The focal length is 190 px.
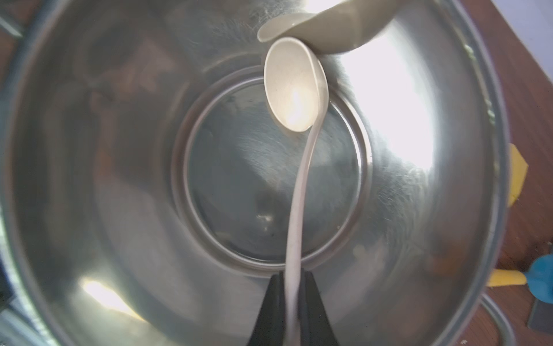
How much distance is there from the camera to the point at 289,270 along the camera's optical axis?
0.09m

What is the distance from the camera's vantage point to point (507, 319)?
29.4 cm

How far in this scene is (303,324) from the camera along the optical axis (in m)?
0.06

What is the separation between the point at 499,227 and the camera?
0.11 metres

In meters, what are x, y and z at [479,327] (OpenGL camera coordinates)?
(0.303, -0.220, -0.296)

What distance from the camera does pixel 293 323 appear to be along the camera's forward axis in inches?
2.53

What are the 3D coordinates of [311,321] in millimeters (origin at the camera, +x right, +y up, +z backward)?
(9, -43, -61)

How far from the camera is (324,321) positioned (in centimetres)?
6.2

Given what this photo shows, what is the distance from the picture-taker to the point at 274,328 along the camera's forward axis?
0.06 m

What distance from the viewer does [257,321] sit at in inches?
2.65

